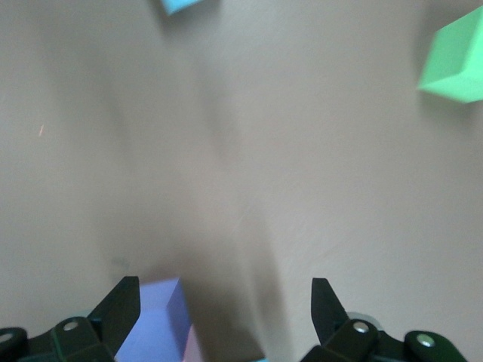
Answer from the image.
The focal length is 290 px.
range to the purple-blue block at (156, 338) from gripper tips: 15.5 centimeters
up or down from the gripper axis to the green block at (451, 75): up
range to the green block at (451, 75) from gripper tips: 27.4 centimeters
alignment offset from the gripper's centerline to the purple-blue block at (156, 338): 7.2 centimeters to the left and 9.3 centimeters down
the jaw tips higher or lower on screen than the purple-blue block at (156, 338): higher
